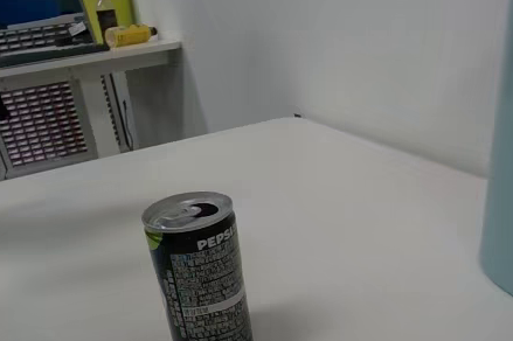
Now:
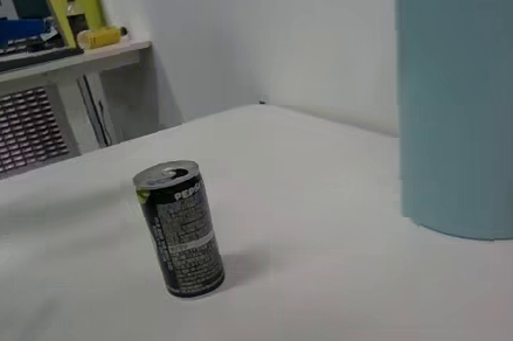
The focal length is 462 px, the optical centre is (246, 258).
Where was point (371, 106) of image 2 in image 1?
[429, 132]
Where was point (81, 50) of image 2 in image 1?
[107, 47]
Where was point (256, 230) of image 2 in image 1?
[293, 279]
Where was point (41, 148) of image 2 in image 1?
[61, 144]
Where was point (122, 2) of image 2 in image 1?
[154, 1]
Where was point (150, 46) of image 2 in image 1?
[179, 47]
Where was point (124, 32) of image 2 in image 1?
[154, 31]
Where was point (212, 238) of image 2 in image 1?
[241, 298]
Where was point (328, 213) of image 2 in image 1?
[385, 264]
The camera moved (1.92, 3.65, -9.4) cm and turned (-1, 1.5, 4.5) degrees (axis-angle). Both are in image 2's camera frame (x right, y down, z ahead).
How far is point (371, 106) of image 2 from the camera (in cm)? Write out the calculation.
Match in image 1: (429, 132)
Lens distortion: small
With the camera's turn undone = (429, 132) rotated by (1, -1.5, -4.5) degrees = (405, 111)
Disparity in x = 405 - 371 = 34 px
Pixels from centre = 405 - 246 = 159 px
Depth = (focal length * move right - pixels from centre * move ahead) / disparity = (462 * 1.92 - 159 * (-9.4)) / 34 = (887.04 - (-1494.6)) / 34 = 2381.64 / 34 = 70.0 cm
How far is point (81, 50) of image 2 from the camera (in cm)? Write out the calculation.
Match in image 1: (107, 47)
Lens distortion: small
With the camera's turn undone = (107, 47) rotated by (1, -1.5, -4.5) degrees = (76, 48)
Disparity in x = 76 - 81 = -5 px, too small to triangulate
Depth by eye ≈ 156.8 cm
